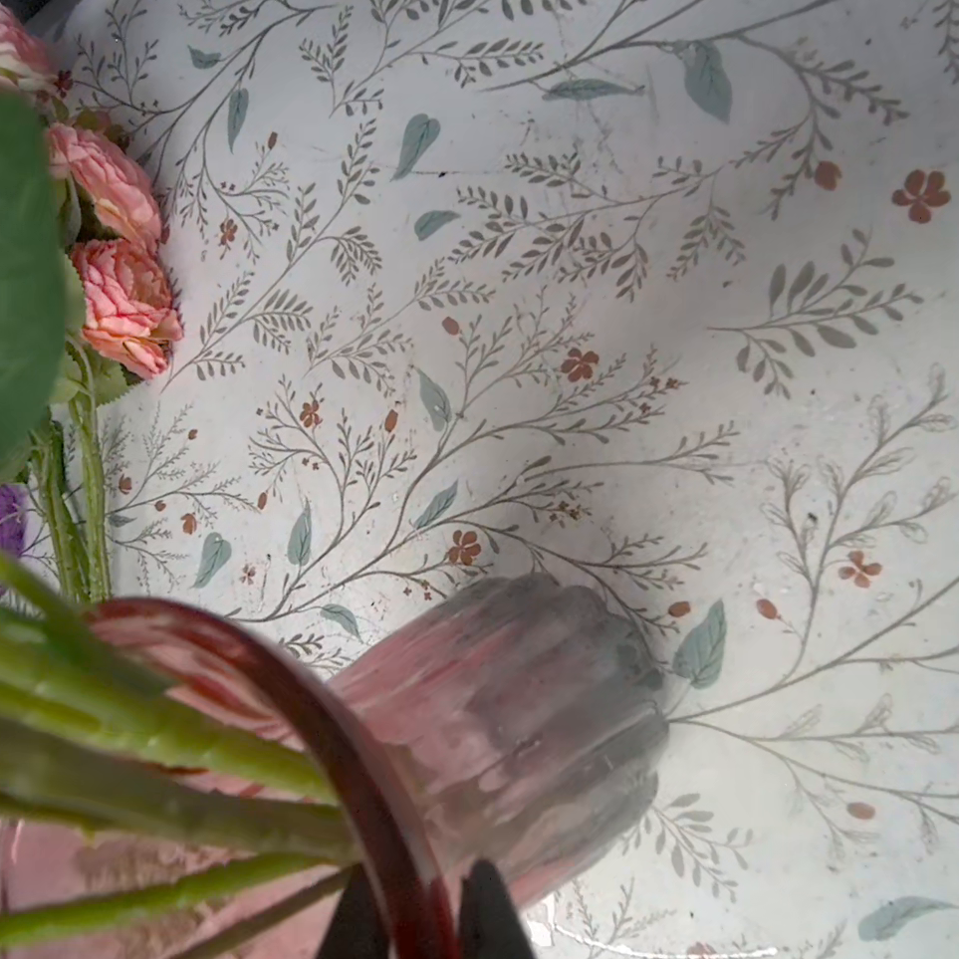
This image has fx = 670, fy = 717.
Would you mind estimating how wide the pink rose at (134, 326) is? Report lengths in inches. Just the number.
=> 1.9
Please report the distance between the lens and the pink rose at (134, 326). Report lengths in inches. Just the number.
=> 14.1
